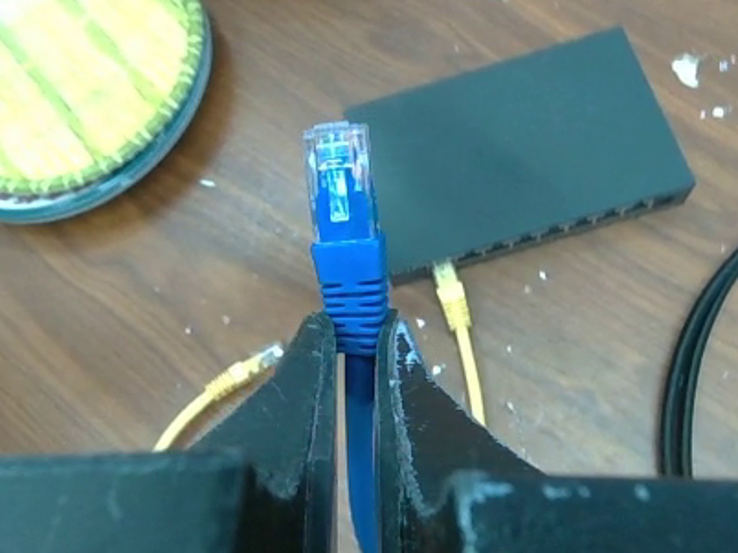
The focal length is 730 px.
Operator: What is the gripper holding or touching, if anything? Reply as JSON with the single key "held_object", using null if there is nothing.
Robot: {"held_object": "blue network cable"}
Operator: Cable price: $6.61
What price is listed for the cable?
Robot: $6.61
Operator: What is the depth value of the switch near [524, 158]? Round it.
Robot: ~37 centimetres
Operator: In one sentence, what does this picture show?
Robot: A dark gripper holds a blue network cable by its plug above a wood-grain table with a black network switch, yellow cables, a coiled black cable and a round yellow-green object.
